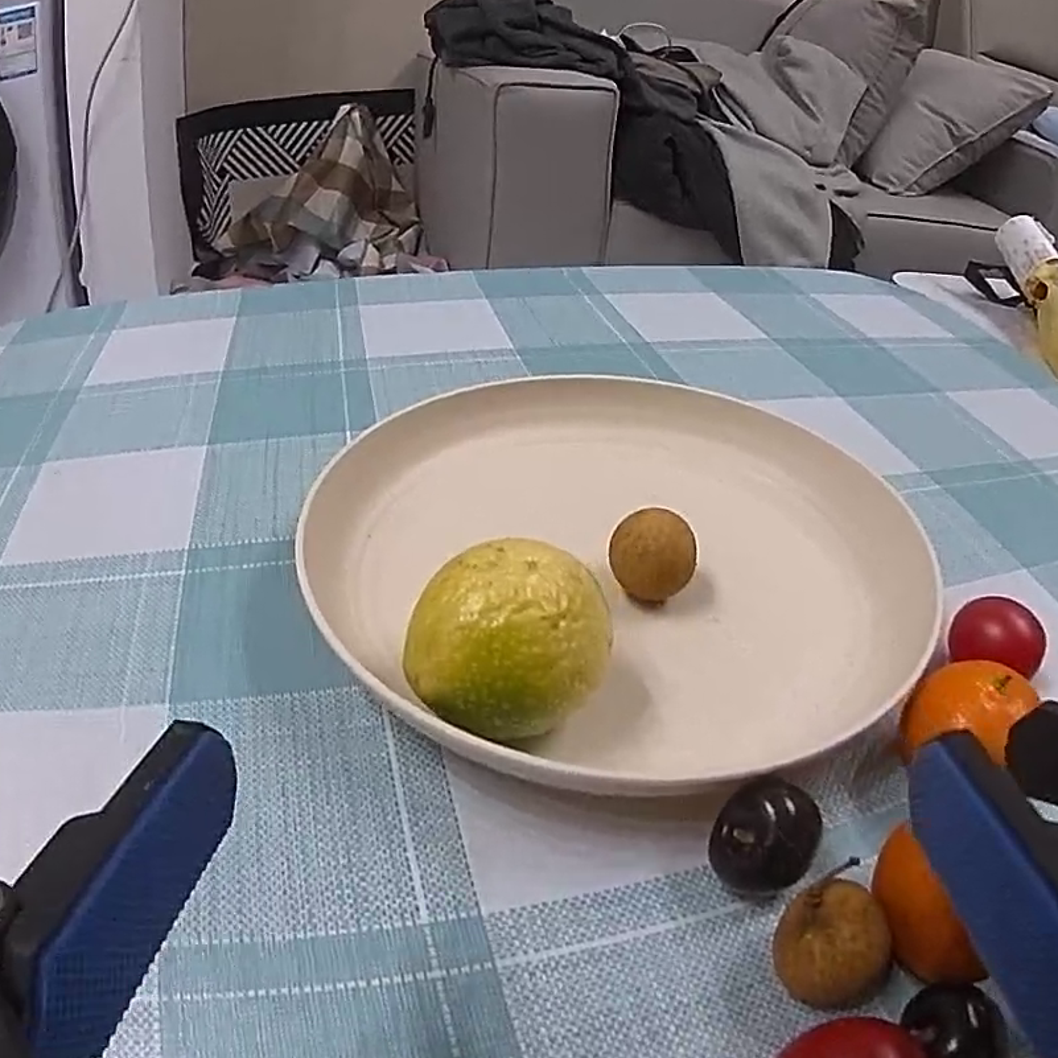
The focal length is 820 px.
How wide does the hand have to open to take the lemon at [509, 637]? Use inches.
1.8 inches.
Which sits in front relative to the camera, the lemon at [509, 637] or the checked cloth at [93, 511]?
The lemon.
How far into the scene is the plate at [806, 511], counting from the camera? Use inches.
11.5 inches.
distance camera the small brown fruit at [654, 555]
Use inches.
9.4 inches.
